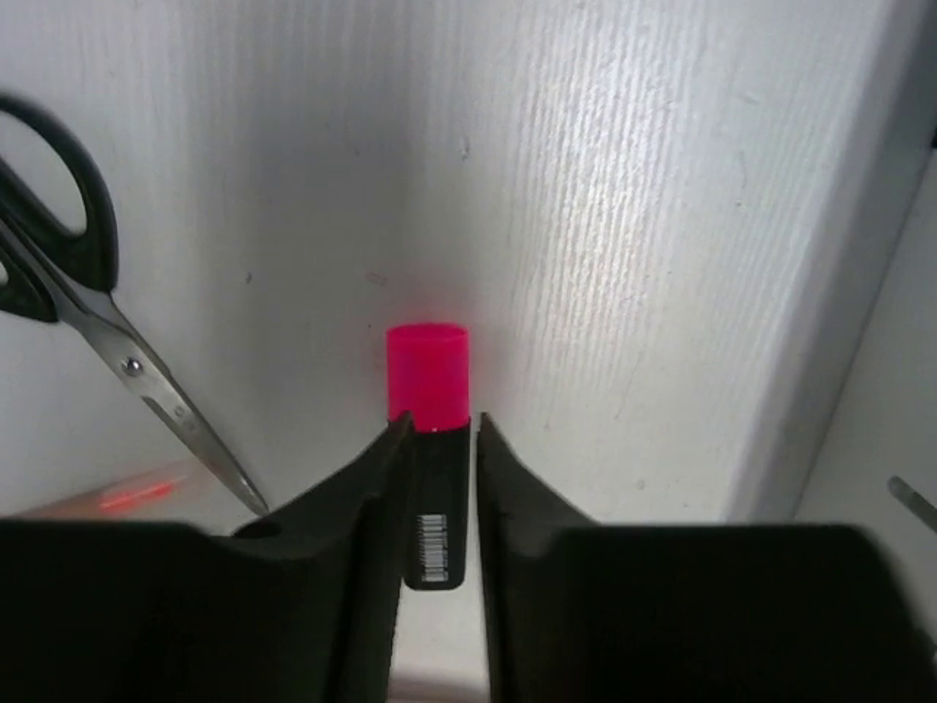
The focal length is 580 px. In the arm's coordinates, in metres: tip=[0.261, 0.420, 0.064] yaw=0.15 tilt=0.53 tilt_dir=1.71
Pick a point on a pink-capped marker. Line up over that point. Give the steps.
Pink-capped marker: pixel (428, 355)
Spot straight below the gripper: (447, 388)
Error right in the picture: about -0.006 m
Error up in the picture: about 0.011 m
Picture right, in the arm's axes = (cos(yaw), sin(yaw)) = (cos(0.15), sin(0.15)) = (0.989, 0.149)
Picture up, in the arm's axes = (-sin(yaw), cos(yaw)) = (-0.149, 0.989)
Move = error right * picture right + error up * picture up = -0.006 * (0.989, 0.149) + 0.011 * (-0.149, 0.989) = (-0.008, 0.010) m
New position = tip + move = (0.261, 0.420) + (-0.008, 0.010) = (0.253, 0.430) m
Length of the move = sqrt((-0.008)^2 + 0.010^2) = 0.013 m
Already lined up (within 0.02 m)? 0.013 < 0.02, so yes
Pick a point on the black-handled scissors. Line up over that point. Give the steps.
Black-handled scissors: pixel (60, 271)
Spot straight below the gripper: (447, 388)
Error right in the picture: about -0.125 m
Error up in the picture: about 0.030 m
Picture right, in the arm's axes = (cos(yaw), sin(yaw)) = (cos(0.15), sin(0.15)) = (0.989, 0.149)
Picture up, in the arm's axes = (-sin(yaw), cos(yaw)) = (-0.149, 0.989)
Move = error right * picture right + error up * picture up = -0.125 * (0.989, 0.149) + 0.030 * (-0.149, 0.989) = (-0.128, 0.011) m
New position = tip + move = (0.261, 0.420) + (-0.128, 0.011) = (0.133, 0.431) m
Length of the move = sqrt((-0.128)^2 + 0.011^2) = 0.128 m
Already lined up (within 0.02 m)? 0.128 >= 0.02, so no
